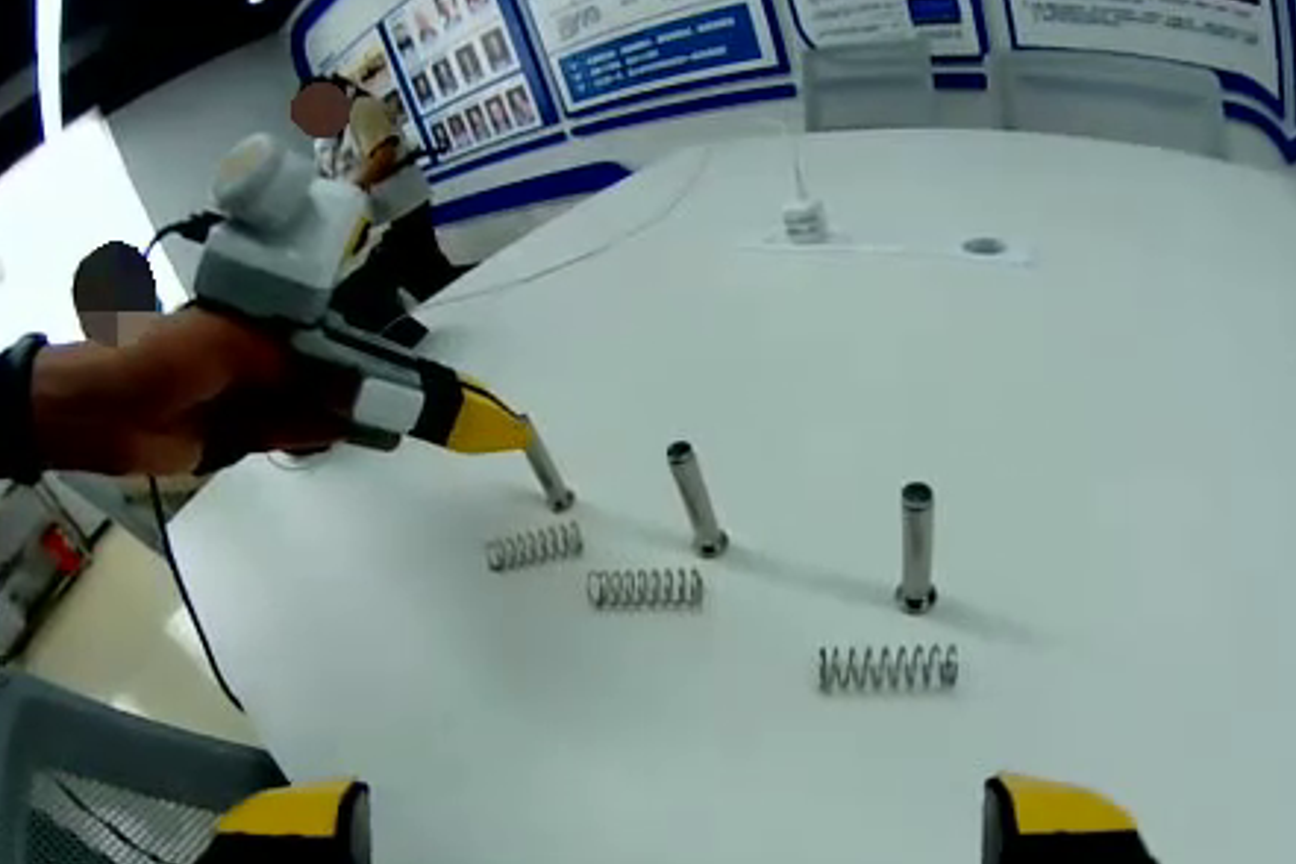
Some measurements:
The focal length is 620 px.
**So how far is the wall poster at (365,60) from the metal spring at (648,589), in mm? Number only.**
4320

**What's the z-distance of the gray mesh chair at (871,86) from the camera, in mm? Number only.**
1599

